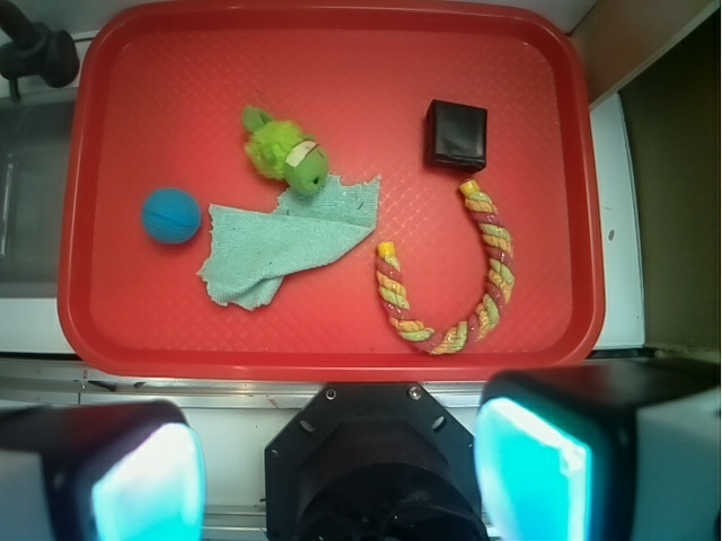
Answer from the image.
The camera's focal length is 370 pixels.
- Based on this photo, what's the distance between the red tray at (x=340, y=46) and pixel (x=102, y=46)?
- About 19.3 cm
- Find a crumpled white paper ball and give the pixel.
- Crumpled white paper ball not found
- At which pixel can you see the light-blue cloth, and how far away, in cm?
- (x=291, y=239), 26.4 cm
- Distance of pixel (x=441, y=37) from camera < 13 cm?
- Nope
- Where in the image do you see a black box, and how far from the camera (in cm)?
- (x=457, y=134), 26.3 cm
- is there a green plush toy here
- Yep
